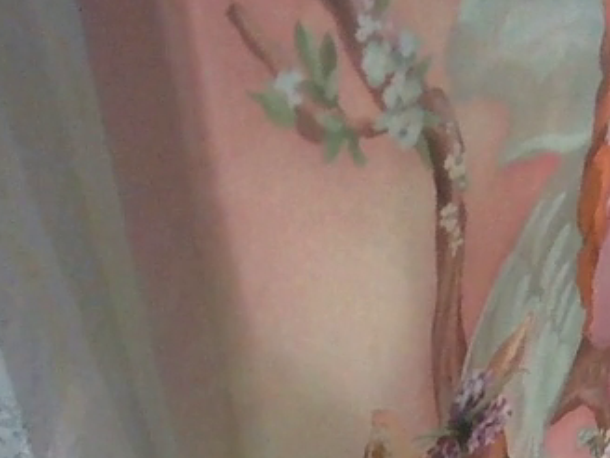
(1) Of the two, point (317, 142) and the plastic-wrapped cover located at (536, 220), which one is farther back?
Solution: the plastic-wrapped cover located at (536, 220)
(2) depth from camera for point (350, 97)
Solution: 7.0 centimetres
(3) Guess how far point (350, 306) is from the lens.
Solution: 7.4 centimetres
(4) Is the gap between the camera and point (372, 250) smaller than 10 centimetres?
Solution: yes
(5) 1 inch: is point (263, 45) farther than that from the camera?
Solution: yes
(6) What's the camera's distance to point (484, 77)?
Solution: 8.1 centimetres
